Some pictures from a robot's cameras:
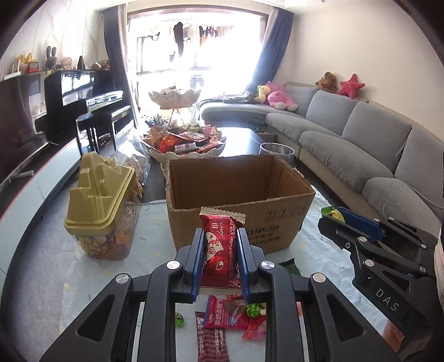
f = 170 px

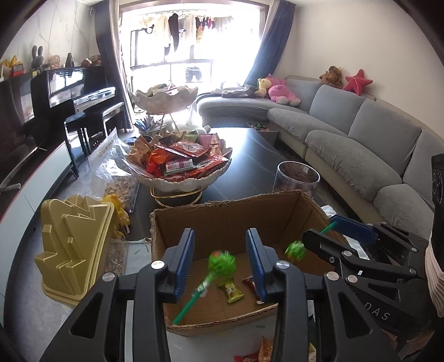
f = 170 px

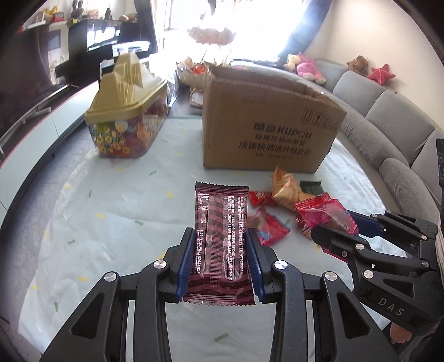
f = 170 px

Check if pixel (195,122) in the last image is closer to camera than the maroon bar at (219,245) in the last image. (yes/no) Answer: no
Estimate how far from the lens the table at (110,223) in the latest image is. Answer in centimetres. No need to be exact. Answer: The table at (110,223) in the latest image appears at a camera distance of 20cm.
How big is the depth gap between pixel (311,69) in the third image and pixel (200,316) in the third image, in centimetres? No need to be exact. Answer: The distance from the camera to pixel (311,69) in the third image exceeds that to pixel (200,316) in the third image by 151cm.
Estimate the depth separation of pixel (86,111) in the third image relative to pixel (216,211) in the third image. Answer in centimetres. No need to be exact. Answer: Pixel (86,111) in the third image is more remote from the camera than pixel (216,211) in the third image by 8cm.
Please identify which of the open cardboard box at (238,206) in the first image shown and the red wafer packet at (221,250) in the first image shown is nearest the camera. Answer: Of the open cardboard box at (238,206) in the first image shown and the red wafer packet at (221,250) in the first image shown, the shallower in depth is the red wafer packet.
